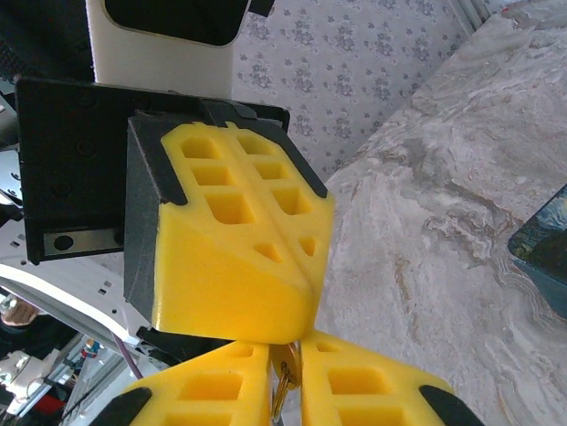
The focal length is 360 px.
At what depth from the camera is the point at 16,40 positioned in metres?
0.147

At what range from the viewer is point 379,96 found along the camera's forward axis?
2.484ft

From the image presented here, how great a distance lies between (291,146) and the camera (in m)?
0.117

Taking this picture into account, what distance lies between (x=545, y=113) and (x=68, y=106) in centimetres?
49.2

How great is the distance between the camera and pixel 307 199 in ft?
0.324

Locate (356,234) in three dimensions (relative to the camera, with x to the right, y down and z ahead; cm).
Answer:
(10.7, 3.1, 52.2)

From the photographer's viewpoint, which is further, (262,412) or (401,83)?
(401,83)

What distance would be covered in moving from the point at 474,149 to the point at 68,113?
1.569 feet

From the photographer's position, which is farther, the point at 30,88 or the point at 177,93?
the point at 177,93

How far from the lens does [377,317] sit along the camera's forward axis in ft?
1.279

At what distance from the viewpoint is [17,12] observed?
141 millimetres

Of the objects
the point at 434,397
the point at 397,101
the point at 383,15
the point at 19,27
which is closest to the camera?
the point at 434,397

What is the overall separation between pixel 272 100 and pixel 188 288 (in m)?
0.670

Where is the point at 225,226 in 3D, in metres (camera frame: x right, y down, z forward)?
(-0.013, 0.003, 0.080)

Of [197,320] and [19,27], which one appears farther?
[19,27]

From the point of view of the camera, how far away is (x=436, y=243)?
0.401 metres

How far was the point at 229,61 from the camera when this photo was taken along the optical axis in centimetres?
12.3

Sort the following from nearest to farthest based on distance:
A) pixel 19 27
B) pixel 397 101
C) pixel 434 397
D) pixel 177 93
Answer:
pixel 434 397 < pixel 177 93 < pixel 19 27 < pixel 397 101

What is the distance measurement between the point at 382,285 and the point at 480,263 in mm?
111

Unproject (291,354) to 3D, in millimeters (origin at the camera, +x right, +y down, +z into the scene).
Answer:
(2, 34, 85)

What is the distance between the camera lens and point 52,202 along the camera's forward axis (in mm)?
113

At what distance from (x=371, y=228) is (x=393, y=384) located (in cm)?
45.3

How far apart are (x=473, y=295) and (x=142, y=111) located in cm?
32.6
